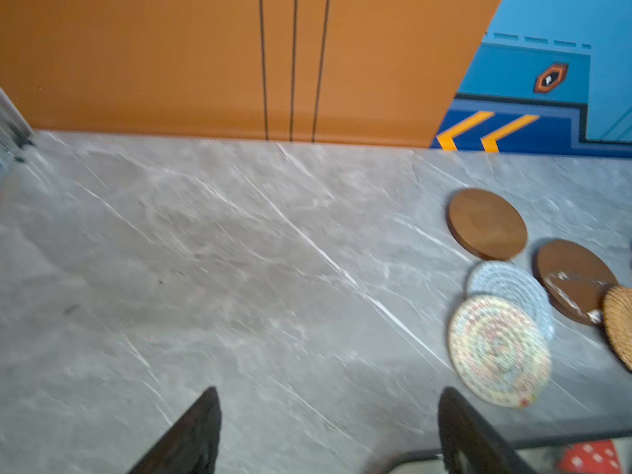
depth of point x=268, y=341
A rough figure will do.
30 cm.
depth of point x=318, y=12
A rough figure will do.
34 cm.
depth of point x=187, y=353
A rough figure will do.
28 cm.
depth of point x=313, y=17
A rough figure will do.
34 cm.
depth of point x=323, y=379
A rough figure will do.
28 cm.
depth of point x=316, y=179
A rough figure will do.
41 cm.
